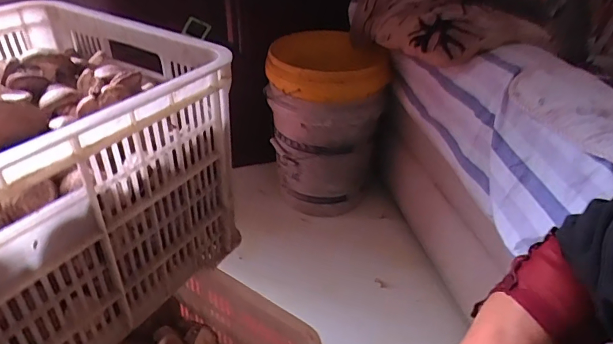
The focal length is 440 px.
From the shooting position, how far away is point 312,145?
1.069 meters

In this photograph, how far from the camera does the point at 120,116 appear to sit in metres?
0.424

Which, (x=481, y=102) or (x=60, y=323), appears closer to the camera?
(x=60, y=323)

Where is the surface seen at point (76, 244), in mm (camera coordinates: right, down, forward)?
(-226, 72, 433)

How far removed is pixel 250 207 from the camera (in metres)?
1.160

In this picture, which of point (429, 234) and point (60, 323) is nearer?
point (60, 323)

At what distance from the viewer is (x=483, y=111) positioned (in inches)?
28.44

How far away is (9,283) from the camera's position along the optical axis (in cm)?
38.9

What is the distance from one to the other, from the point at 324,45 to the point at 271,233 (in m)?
0.492

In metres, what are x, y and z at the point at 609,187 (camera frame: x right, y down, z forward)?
(0.358, 0.019, 0.520)

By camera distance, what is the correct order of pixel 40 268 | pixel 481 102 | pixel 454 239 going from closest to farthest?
1. pixel 40 268
2. pixel 481 102
3. pixel 454 239

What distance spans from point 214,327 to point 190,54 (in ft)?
1.422

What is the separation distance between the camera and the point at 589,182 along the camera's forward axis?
1.777 feet

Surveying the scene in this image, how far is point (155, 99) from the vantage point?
45.3 centimetres

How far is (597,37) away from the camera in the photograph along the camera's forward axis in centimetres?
102.5

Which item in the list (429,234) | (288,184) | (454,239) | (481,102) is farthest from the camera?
(288,184)

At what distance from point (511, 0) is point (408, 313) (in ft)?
2.241

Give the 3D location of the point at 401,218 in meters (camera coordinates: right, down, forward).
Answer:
(0.251, 0.122, 1.157)

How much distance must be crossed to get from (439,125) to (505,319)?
53.4 cm

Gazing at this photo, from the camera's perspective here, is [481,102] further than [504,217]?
Yes

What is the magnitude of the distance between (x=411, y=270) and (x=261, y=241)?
0.371 m

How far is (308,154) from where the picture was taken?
108.8 cm

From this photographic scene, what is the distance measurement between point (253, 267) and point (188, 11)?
647 mm
